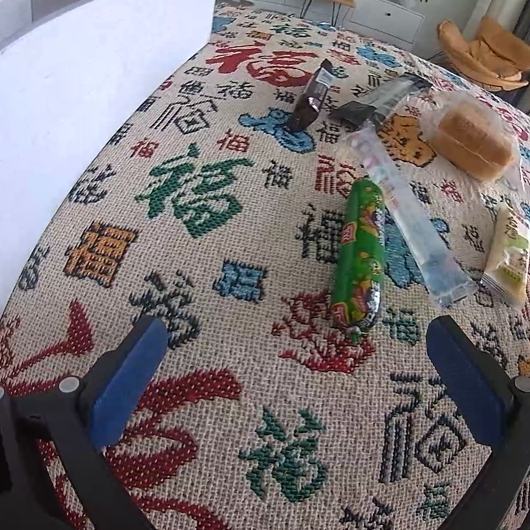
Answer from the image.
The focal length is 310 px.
**With y measured downward from the top of the image, whose center has the lower y number, the bagged golden bread loaf at [473, 142] or the green tube-shaped snack pack at [359, 258]?**
the bagged golden bread loaf

**Pushing the green tube-shaped snack pack at [359, 258] in a straight line until it touches the pale yellow wrapped cake bar at [508, 258]: which way does the green tube-shaped snack pack at [359, 258] travel in the camera's view, left or right?**
right

**If some code reports x(the green tube-shaped snack pack at [359, 258]) > x(the bagged golden bread loaf at [473, 142]) for this photo, which way across the image, left or right, does its x-axis run?**
left

